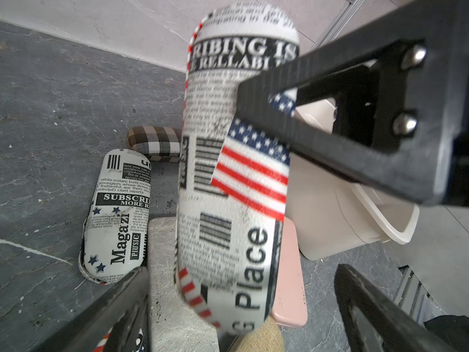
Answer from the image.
how do i move the hand so it points straight at the flag-print newspaper case at (234, 161), left/right and up/down
left 0.4 centimetres, up 5.2 centimetres
The plaid case at (153, 141) sits on which side of the fingers, left or right?
left
Along the gripper's pointing direction, how far is the fingertip plane from the flag-print newspaper case at (234, 161)?
1.6 centimetres
How far forward is the plaid case at (153, 141), measured from the fingertips along where the gripper points?
23.6 centimetres
